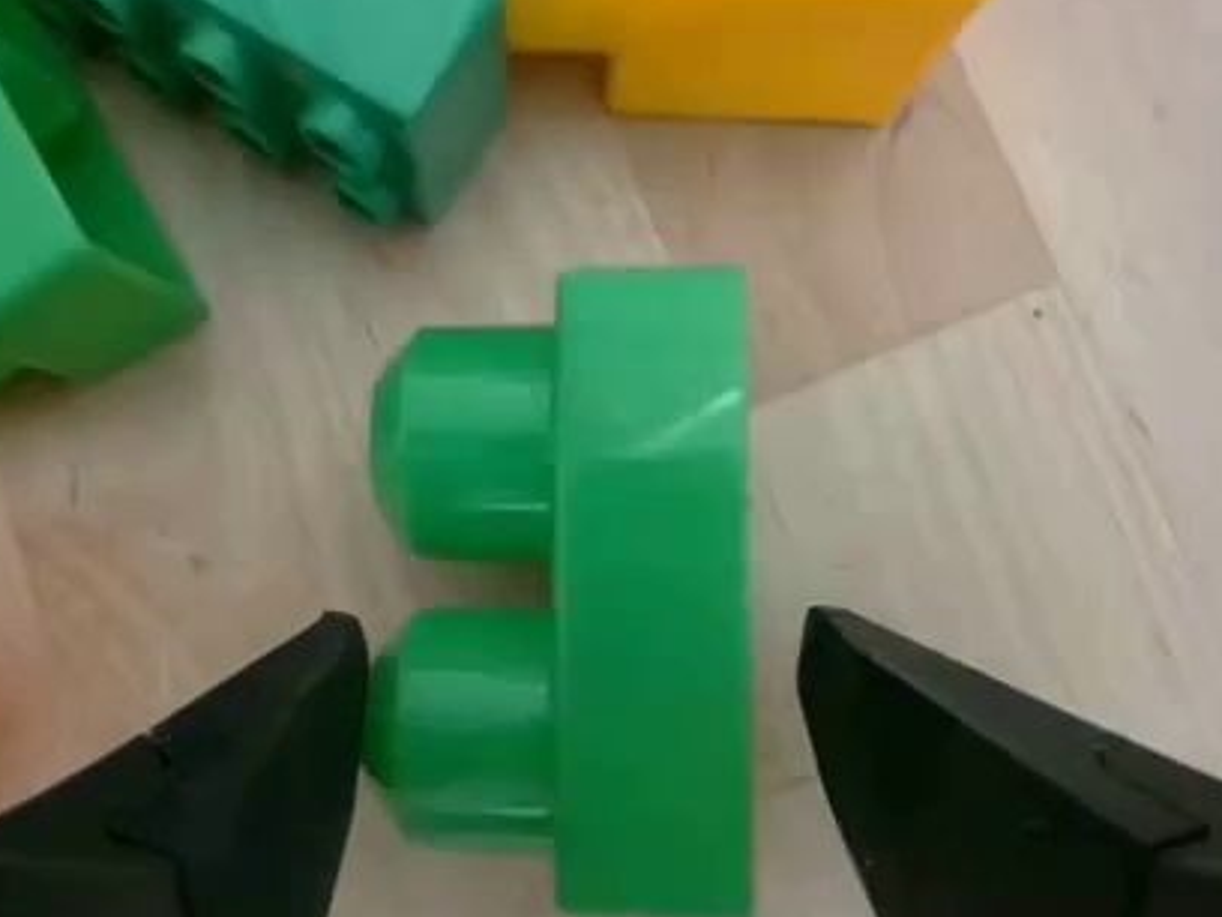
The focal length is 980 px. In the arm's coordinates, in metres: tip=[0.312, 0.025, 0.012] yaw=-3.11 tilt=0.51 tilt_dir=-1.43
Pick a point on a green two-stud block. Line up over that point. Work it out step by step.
Green two-stud block: pixel (603, 579)
Where the gripper would land: (580, 645)
Gap right in the image ≈ 0.002 m
Gap up in the image ≈ 0.007 m
Image right, in the arm's axes = (cos(yaw), sin(yaw)) = (cos(-3.11), sin(-3.11)) = (-1.000, -0.032)
Image up, in the arm's axes = (-sin(yaw), cos(yaw)) = (0.032, -1.000)
Move = gap right × image right + gap up × image up = 0.002 × (-1.000, -0.032) + 0.007 × (0.032, -1.000) = (-0.002, -0.007) m
Target = tip + move = (0.312, 0.025) + (-0.002, -0.007) = (0.310, 0.018) m
Distance to move = √((-0.002)² + (-0.007)²) = 0.007 m
Lined up before moving (within 0.02 m)? 0.007 < 0.02, so yes
